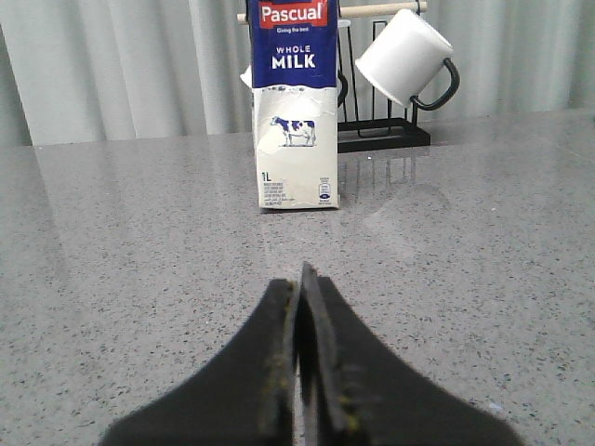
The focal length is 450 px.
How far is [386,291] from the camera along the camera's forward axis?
0.953 feet

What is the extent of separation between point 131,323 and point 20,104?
641mm

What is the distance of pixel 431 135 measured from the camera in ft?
2.182

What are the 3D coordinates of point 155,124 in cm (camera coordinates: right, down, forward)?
(-23.6, -13.0, 75.7)

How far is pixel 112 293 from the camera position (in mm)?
312

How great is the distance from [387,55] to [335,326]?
508mm

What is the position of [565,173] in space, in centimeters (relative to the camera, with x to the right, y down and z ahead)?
(27.5, -3.0, 47.3)

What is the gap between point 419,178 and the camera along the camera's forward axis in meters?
0.489

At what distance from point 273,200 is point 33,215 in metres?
0.250

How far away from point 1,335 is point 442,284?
0.273 metres

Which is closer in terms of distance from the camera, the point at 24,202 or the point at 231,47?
the point at 24,202

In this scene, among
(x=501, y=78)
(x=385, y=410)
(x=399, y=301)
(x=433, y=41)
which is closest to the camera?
(x=385, y=410)

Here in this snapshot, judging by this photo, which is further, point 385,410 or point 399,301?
point 399,301

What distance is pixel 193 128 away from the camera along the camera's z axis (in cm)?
77.5

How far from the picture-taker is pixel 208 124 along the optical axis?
756 mm

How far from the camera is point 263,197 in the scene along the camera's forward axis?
16.38 inches

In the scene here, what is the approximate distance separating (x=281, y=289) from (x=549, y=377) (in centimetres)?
17.1

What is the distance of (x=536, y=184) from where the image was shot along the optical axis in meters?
0.448

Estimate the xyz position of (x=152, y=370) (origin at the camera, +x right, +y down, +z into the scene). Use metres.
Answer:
(-0.076, 0.087, 0.238)

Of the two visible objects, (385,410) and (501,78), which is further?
(501,78)

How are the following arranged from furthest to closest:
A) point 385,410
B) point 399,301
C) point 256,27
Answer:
point 256,27 > point 399,301 > point 385,410

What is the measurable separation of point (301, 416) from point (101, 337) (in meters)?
0.132

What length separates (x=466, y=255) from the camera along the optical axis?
32.8 cm
